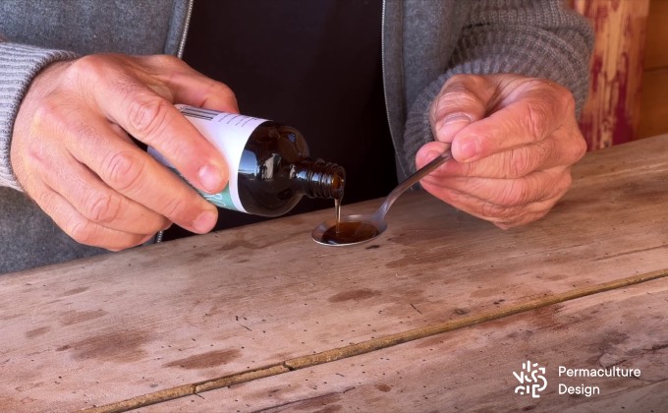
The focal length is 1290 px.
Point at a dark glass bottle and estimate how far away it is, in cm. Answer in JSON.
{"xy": [263, 164], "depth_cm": 61.7}
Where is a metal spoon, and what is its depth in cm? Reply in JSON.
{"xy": [369, 220], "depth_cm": 71.2}
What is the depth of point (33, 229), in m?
0.781
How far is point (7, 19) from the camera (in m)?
0.748
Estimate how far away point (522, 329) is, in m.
0.582
